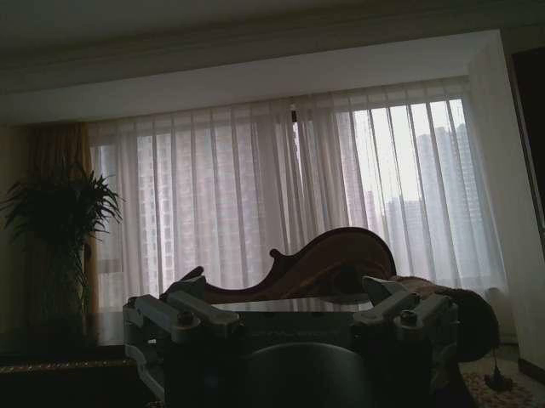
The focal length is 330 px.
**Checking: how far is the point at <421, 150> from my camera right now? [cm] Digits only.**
294.8

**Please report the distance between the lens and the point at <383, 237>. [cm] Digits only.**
287.6

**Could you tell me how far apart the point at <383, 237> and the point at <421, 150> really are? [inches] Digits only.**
33.4

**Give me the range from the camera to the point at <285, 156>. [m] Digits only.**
3.038

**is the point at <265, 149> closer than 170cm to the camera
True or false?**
false

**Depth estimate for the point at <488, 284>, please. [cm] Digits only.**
275.7

